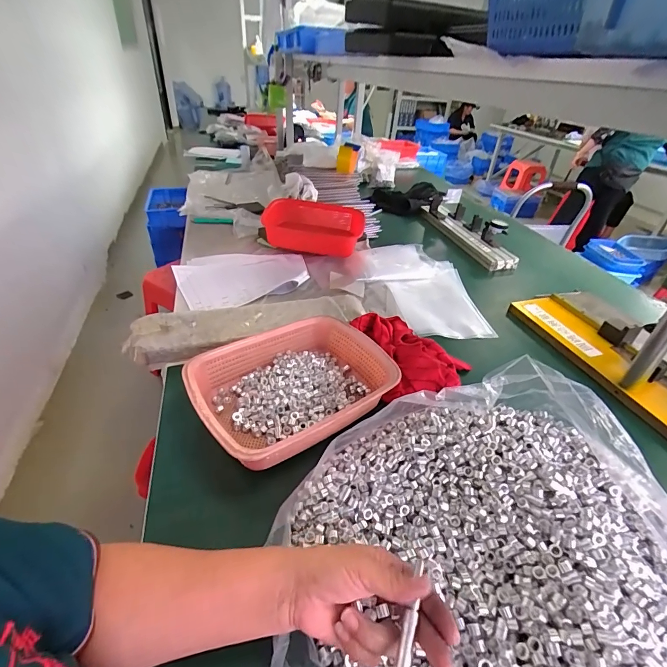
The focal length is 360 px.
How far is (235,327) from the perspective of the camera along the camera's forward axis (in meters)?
0.689

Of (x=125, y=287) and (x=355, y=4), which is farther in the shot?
(x=125, y=287)

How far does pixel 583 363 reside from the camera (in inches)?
28.50

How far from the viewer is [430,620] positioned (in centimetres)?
29.2

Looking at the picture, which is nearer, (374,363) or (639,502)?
(639,502)

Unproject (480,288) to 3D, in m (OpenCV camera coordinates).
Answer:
(0.418, -0.129, 1.017)

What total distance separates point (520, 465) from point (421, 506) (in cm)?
13.3

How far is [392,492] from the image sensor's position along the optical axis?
0.439 m

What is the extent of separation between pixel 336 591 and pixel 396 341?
0.448 metres

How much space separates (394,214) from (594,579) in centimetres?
126.4

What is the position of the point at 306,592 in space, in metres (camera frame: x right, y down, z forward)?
(-0.023, 0.219, 0.302)

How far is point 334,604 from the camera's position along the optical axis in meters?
0.304

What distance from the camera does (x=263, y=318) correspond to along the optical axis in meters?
0.723

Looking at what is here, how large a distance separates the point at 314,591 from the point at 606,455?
1.324ft

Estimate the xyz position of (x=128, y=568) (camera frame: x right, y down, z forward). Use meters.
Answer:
(-0.184, 0.212, 0.322)

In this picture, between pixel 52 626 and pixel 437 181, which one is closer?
pixel 52 626

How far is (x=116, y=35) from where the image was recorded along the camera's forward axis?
1864 mm

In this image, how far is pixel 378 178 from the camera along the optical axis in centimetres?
167.4

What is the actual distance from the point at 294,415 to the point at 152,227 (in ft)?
5.550

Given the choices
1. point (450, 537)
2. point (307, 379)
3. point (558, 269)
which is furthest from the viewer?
point (558, 269)

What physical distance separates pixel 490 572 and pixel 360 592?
0.539 ft

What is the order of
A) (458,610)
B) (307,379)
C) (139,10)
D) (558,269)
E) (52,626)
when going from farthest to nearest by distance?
1. (139,10)
2. (558,269)
3. (307,379)
4. (458,610)
5. (52,626)

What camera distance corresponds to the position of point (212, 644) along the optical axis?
30.7 centimetres
